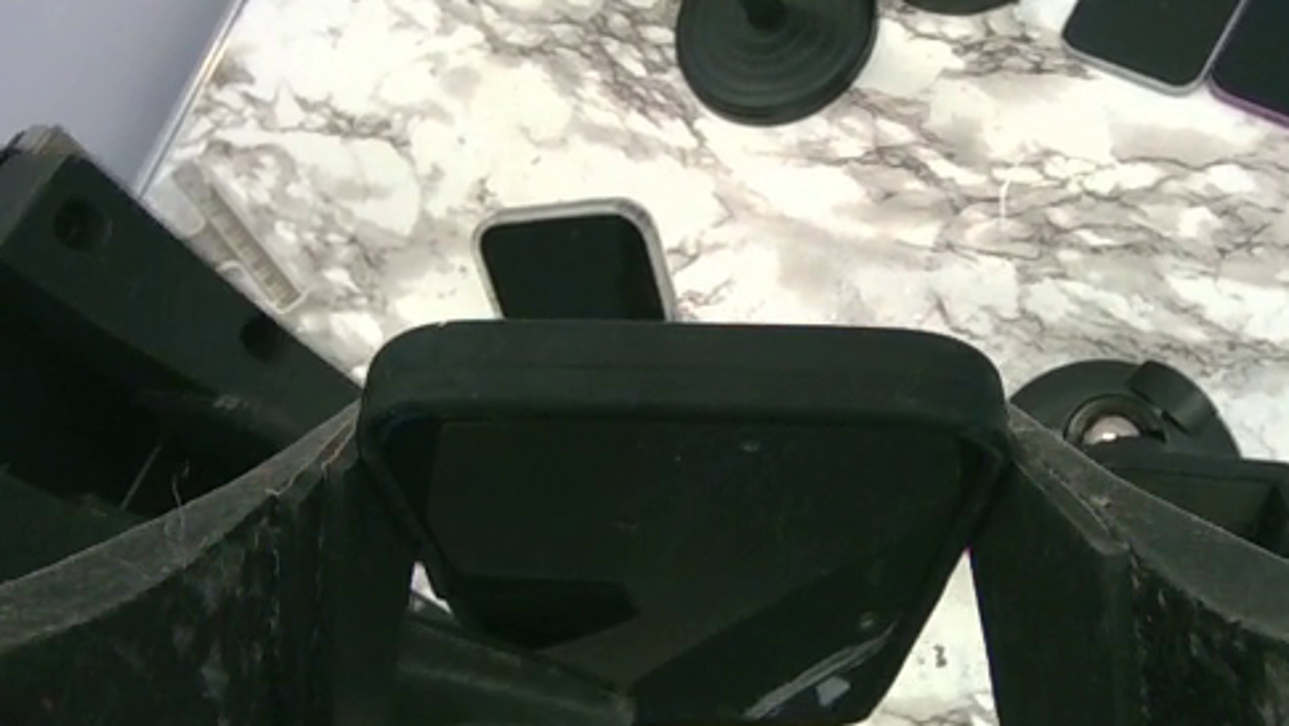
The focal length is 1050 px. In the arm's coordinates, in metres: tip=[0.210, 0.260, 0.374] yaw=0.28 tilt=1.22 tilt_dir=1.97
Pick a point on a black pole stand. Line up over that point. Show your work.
Black pole stand: pixel (780, 17)
Going straight down, the gripper lands at: (690, 426)
Gap right in the image ≈ -0.077 m (measured in the arm's xy plane; from this camera angle, the point appears right of the landing spot)
Gap up in the image ≈ 0.286 m
Image right, in the arm's axes = (cos(yaw), sin(yaw)) = (cos(0.28), sin(0.28)) = (0.961, 0.276)
Image up, in the arm's axes = (-sin(yaw), cos(yaw)) = (-0.276, 0.961)
Move = gap right · image right + gap up · image up = -0.077 · (0.961, 0.276) + 0.286 · (-0.276, 0.961) = (-0.153, 0.254) m
New position = tip + move = (0.210, 0.260) + (-0.153, 0.254) = (0.057, 0.514) m
Distance to move = √((-0.153)² + 0.254²) = 0.297 m
Lined up before moving (within 0.02 m)? 0.297 ≥ 0.02, so no
